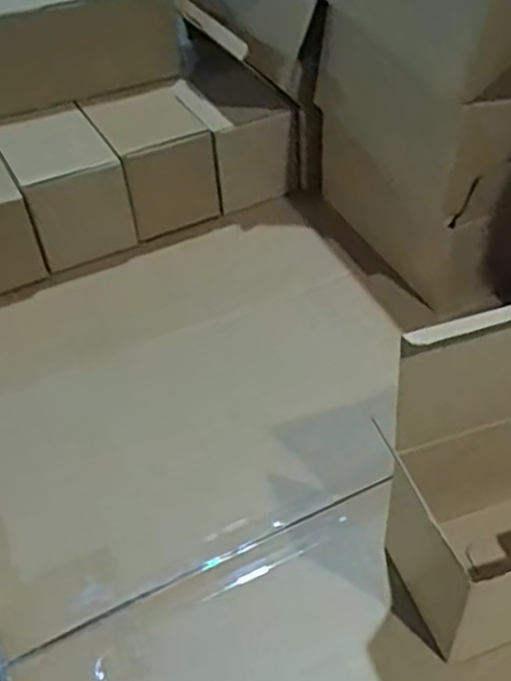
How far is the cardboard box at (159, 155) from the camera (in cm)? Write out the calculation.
Edges: (135, 94), (194, 225)
Physical span: about 14.9 cm
Span in the image = sqrt((194 - 135)^2 + (225 - 94)^2) = 144 px
Focal length: about 750 px
Distance = focal length * physical span / span in the image = 750 * 14.9 / 144 = 77.6 cm
